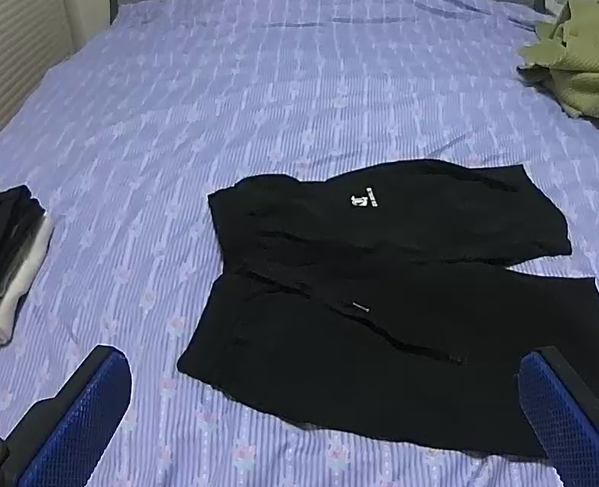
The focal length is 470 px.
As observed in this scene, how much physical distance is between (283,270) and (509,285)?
29.7 centimetres

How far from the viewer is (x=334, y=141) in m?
0.840

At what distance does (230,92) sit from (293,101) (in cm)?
15.7

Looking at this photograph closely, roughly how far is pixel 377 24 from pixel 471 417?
121.1cm

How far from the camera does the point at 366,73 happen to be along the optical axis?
3.392ft

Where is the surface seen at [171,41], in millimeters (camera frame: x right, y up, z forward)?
(-403, 617, 1326)

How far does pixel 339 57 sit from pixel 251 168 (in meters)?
0.497

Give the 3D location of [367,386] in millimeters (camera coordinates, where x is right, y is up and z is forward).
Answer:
(75, -160, 507)

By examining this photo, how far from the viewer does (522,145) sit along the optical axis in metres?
0.816

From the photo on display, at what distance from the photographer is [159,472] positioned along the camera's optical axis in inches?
18.01

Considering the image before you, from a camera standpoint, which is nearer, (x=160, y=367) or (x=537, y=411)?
(x=537, y=411)

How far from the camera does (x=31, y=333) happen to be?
0.598m

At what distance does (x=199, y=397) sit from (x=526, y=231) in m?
0.507

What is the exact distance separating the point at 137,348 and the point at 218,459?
186 mm

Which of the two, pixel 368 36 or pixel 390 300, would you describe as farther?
pixel 368 36

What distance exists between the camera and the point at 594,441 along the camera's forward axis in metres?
0.071

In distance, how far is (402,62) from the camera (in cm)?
109.9

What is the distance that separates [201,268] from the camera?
2.130ft

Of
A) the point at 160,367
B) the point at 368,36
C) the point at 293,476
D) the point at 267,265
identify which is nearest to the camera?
the point at 293,476

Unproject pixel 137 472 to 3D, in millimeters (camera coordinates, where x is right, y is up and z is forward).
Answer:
(-181, -255, 458)

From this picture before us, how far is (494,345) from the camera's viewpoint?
0.528m

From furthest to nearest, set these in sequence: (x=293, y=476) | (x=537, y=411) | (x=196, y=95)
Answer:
(x=196, y=95), (x=293, y=476), (x=537, y=411)
